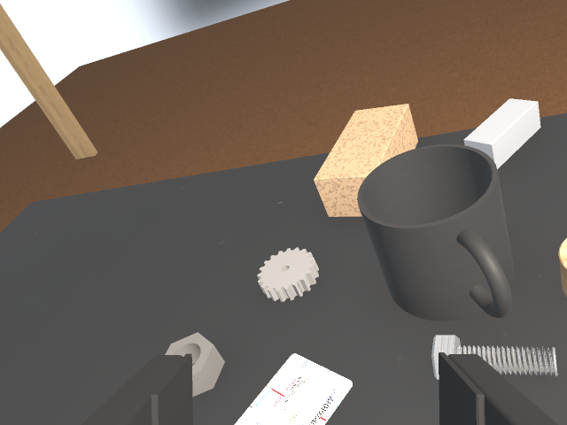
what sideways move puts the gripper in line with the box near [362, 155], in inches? 1.7 inches to the right
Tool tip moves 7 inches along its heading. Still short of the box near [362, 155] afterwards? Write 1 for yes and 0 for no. 1
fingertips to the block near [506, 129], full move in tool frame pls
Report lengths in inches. 6.4 inches to the right; 4.7 inches up; 11.9 inches forward
